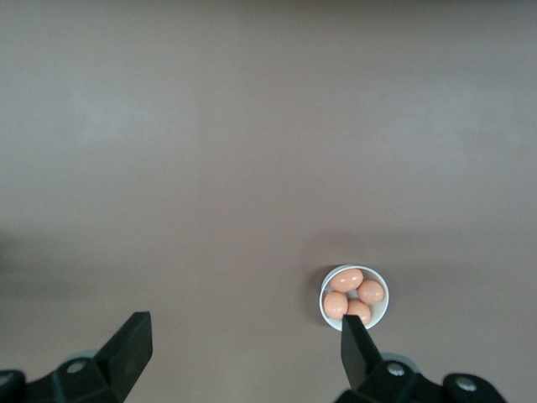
camera-to-orange-brown egg at [370, 290] distance (inches):
22
the orange-brown egg at [370, 290] left/right of gripper:
right
